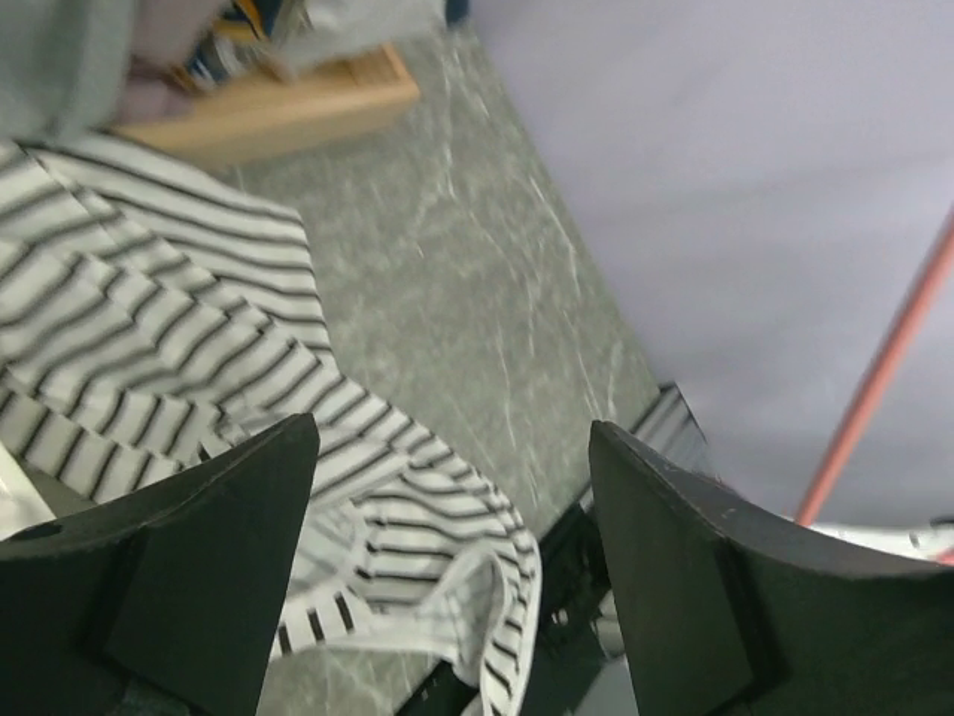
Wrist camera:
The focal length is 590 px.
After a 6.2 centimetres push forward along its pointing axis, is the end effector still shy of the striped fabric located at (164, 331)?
yes

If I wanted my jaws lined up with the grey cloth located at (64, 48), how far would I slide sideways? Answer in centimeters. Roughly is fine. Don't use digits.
left seventeen centimetres

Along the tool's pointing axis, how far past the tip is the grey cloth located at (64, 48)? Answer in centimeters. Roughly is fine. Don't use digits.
seventeen centimetres

